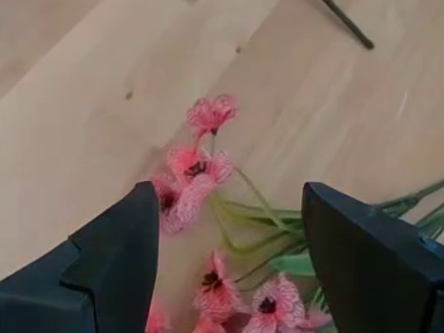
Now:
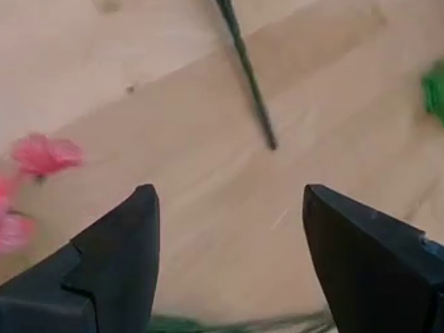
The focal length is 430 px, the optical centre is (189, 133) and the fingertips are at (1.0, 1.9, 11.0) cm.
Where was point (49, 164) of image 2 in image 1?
[216, 119]
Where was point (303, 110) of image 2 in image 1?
[382, 7]
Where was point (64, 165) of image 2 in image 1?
[226, 116]
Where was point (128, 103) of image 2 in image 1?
[242, 60]
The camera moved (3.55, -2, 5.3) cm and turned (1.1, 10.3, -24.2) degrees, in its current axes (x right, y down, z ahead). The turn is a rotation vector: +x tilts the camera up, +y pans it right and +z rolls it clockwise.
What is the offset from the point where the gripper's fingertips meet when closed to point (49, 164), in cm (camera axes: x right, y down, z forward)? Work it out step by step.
Same point in image 1: (216, 119)
Lens distortion: small
Without the rotation = (216, 119) rotated by (-1.1, -10.3, 24.2) degrees = (142, 123)
Shift in x = 142 - 49 = 93 px
Pixels from centre = 142 - 189 = -47 px
Depth = (focal length * move right - pixels from centre * move ahead) / shift = (430 * 3.55 - (-47) * 5.3) / 93 = (1526.5 - (-249.1)) / 93 = 1775.6 / 93 = 19.1 cm
Right of the camera = (x - centre x) * depth / focal length = (49 - 189) * 19.1 / 430 = -6.2 cm
Down from the camera = (y - centre y) * depth / focal length = (164 - 133) * 19.1 / 430 = 1.4 cm
Offset = (right, down, depth) - fingertips = (-6.2, 1.4, 19.1) - (1.0, 1.9, 11.0) = (-7.2, -0.5, 8.1) cm
Between the fingers? no
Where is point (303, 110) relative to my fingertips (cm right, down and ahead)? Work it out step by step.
Same point in image 1: (382, 7)
Lens distortion: small, but the shift is too small to rely on once the turn is undone
Depth ~ 31.4 cm
Right of the camera = (x - centre x) * depth / focal length = (303 - 189) * 31.4 / 430 = 8.3 cm
Down from the camera = (y - centre y) * depth / focal length = (110 - 133) * 31.4 / 430 = -1.7 cm
Offset = (right, down, depth) - fingertips = (8.3, -1.7, 31.4) - (1.0, 1.9, 11.0) = (7.3, -3.6, 20.4) cm
Between the fingers? no
